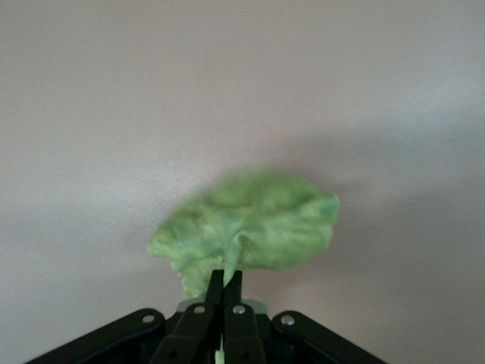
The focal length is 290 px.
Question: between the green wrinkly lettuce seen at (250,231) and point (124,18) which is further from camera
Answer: Between the green wrinkly lettuce seen at (250,231) and point (124,18), the more distant from the lens is point (124,18).

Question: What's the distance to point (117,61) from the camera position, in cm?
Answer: The camera sees point (117,61) at a depth of 21.1cm.

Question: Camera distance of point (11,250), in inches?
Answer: From the viewpoint of this photo, point (11,250) is 8.8in away.

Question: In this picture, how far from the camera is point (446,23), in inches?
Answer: Point (446,23) sits 7.6in from the camera.

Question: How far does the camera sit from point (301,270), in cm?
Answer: Along the camera's viewing axis, point (301,270) is 21.0cm out.

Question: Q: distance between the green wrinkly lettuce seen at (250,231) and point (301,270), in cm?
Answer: Going straight from the green wrinkly lettuce seen at (250,231) to point (301,270) covers 7.0cm.

